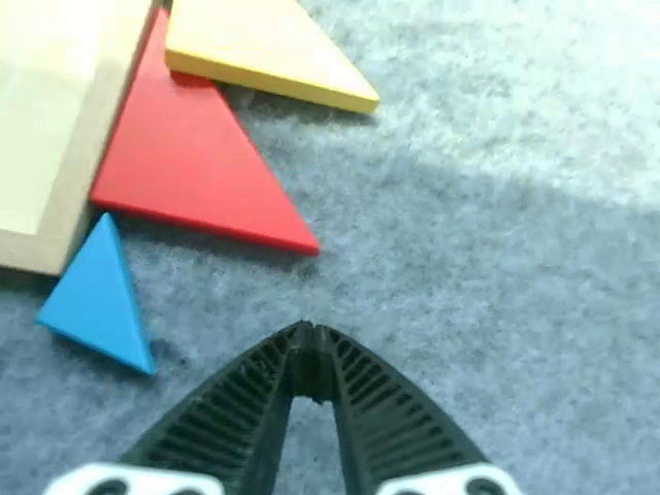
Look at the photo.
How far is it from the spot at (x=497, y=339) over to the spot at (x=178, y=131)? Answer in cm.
I'd say 12.1 centimetres.

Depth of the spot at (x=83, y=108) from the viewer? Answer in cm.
The depth is 13.8 centimetres.

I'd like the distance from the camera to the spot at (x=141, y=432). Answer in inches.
The depth is 5.2 inches.

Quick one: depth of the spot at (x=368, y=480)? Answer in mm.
I'd say 78 millimetres.

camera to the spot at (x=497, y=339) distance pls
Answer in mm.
About 155 millimetres from the camera.

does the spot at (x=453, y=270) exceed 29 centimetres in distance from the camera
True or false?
false

